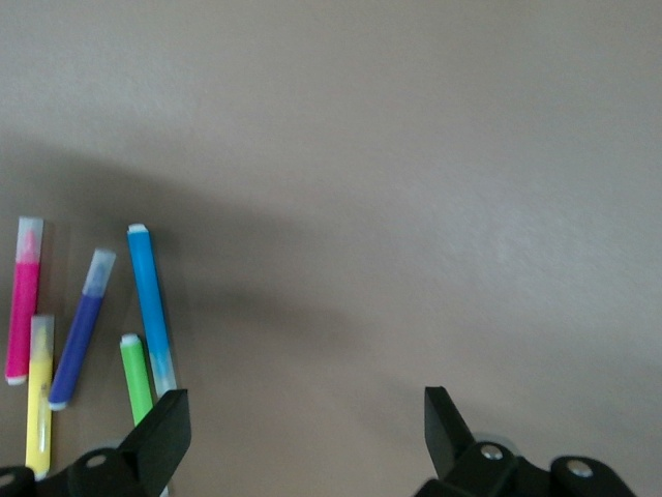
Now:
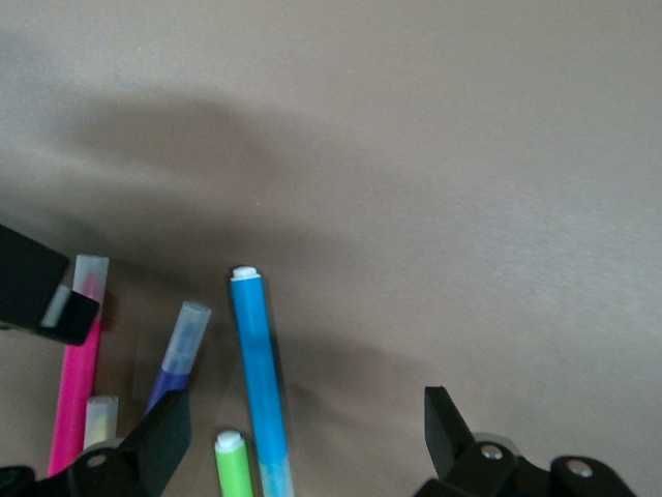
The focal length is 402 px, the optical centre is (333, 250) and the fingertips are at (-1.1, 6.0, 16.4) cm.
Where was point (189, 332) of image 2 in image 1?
[101, 269]
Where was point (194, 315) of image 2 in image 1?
[104, 258]
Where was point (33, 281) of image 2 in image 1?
out of view
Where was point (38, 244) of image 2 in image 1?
out of view
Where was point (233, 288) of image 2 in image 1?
[129, 239]
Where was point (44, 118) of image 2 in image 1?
out of view
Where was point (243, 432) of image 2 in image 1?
[140, 334]
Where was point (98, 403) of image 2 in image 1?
[39, 318]
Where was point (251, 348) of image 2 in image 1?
[141, 279]
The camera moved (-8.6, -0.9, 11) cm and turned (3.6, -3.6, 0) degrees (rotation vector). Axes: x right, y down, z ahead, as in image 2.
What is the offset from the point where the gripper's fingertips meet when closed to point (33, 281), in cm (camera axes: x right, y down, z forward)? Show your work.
Match in image 1: out of view, so can't triangulate
Estimated depth ≈ 15.1 cm
Right of the camera = (x - centre x) · depth / focal length = (33 - 333) · 15.1 / 402 = -11.3 cm
Down from the camera = (y - centre y) · depth / focal length = (281 - 250) · 15.1 / 402 = 1.2 cm
From the fingertips = (right, down, depth) - fingertips = (-11.3, 1.2, 15.1) - (-1.1, 6.0, 16.4) = (-10.2, -4.8, -1.3) cm
Would the fingertips close on that exact spot? no
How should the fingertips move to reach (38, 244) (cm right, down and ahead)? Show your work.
Match in image 1: out of view, so can't triangulate
Estimated depth ≈ 15.2 cm
Right of the camera = (x - centre x) · depth / focal length = (38 - 333) · 15.2 / 402 = -11.2 cm
Down from the camera = (y - centre y) · depth / focal length = (244 - 250) · 15.2 / 402 = -0.2 cm
From the fingertips = (right, down, depth) - fingertips = (-11.2, -0.2, 15.2) - (-1.1, 6.0, 16.4) = (-10.1, -6.2, -1.2) cm
Would the fingertips close on that exact spot? no
